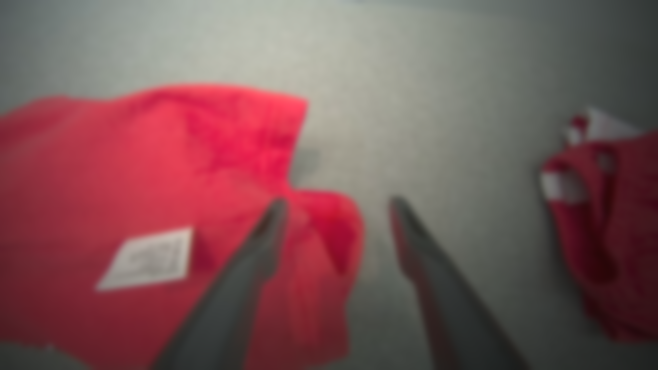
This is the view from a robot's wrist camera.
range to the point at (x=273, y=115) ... 13.0 cm
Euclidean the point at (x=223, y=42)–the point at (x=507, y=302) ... 31.3 cm
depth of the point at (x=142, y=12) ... 26.2 cm
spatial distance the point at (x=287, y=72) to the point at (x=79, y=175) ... 16.8 cm
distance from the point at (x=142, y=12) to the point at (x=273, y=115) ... 26.4 cm
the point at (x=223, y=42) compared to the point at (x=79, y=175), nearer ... the point at (x=79, y=175)
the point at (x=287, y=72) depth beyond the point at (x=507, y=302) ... 6.1 cm
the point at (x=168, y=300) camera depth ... 10.6 cm
